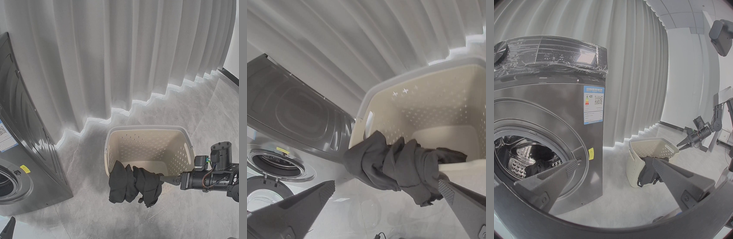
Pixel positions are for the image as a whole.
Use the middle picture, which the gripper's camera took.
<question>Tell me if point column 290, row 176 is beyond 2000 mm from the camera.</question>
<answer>nope</answer>
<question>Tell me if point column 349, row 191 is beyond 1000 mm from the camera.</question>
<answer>nope</answer>
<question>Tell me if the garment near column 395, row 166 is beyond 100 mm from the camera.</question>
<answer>yep</answer>
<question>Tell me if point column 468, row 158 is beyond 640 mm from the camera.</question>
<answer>nope</answer>
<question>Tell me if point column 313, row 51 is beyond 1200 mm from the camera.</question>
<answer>nope</answer>
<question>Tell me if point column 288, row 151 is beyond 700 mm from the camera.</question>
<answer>nope</answer>
